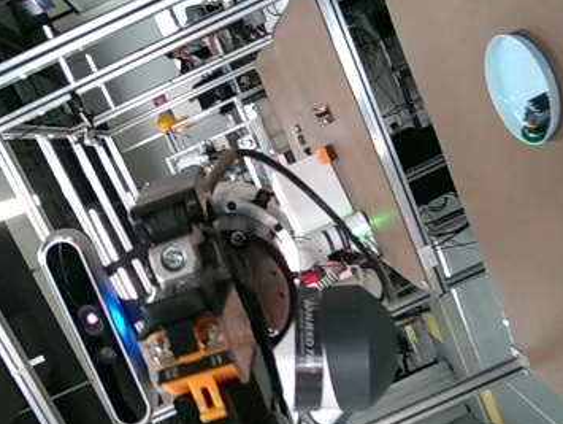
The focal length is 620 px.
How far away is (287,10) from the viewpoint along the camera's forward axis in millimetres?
2596

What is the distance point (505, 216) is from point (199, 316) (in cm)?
117.4

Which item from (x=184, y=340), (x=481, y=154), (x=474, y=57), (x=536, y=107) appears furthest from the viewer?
(x=481, y=154)

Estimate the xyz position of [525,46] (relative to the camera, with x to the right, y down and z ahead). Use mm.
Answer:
(359, -241, 943)

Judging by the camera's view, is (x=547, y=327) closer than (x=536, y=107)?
No

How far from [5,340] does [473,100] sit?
122.0 cm

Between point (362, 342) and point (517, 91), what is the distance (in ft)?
2.367

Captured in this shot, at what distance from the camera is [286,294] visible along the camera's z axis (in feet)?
1.089

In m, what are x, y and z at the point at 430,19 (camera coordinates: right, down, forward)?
(0.293, -0.376, 1.263)

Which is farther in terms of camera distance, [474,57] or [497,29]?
[474,57]

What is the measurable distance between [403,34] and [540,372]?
2.842 ft

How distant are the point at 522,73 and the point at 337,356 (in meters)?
0.711

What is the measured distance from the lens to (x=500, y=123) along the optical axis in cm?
115.4

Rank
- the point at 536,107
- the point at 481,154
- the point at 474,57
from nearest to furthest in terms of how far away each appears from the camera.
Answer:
the point at 536,107 → the point at 474,57 → the point at 481,154

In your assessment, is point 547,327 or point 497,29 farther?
point 547,327

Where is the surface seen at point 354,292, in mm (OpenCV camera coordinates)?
(54, 61, 457)

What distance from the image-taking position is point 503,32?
1.017 metres

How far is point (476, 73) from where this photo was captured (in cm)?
116.6

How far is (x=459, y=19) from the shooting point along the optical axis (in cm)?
115.0

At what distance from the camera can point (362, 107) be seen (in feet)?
6.936

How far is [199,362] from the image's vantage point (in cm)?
24.4

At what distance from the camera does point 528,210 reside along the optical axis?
1186 mm

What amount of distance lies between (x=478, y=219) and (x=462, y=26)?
19.62 inches
